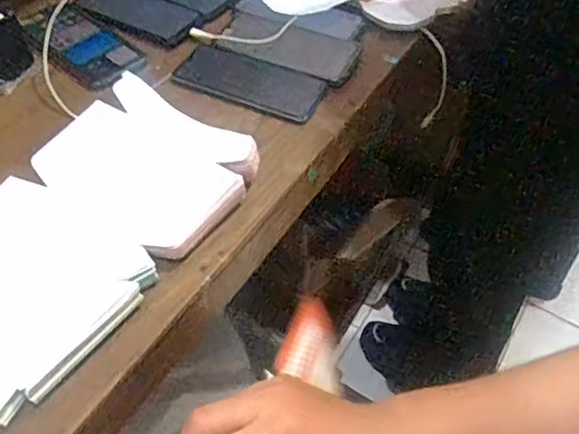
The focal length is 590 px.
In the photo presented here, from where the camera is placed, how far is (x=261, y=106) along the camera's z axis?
635mm

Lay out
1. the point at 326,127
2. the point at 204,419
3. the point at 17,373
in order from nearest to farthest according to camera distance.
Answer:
the point at 204,419 → the point at 17,373 → the point at 326,127

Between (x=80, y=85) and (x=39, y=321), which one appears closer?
(x=39, y=321)

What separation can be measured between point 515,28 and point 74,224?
1.822ft

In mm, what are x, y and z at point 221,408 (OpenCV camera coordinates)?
(-35, 98, 302)

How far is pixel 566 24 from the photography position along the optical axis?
0.606 meters

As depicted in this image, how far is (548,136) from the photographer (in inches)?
30.43

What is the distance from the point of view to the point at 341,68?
0.681 m

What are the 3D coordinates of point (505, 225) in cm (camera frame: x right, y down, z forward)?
(33.0, 1.2, 92.9)

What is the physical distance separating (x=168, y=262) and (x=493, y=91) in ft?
1.561

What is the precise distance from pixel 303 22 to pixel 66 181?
0.359 m

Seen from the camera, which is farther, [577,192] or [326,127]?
[577,192]

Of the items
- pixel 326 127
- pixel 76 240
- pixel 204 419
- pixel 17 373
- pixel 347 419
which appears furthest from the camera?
pixel 326 127

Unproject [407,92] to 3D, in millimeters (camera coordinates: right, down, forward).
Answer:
(149, -157, 755)

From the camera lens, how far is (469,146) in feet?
2.711

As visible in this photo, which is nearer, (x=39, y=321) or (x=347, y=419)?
(x=347, y=419)

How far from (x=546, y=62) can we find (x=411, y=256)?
17.88 inches

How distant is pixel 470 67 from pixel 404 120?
10.5 centimetres

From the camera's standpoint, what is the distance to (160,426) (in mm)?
814

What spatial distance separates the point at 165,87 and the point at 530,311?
3.487 feet

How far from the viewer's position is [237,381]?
86.2cm

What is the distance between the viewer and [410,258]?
1.052 meters

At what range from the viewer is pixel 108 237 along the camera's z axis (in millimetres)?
500
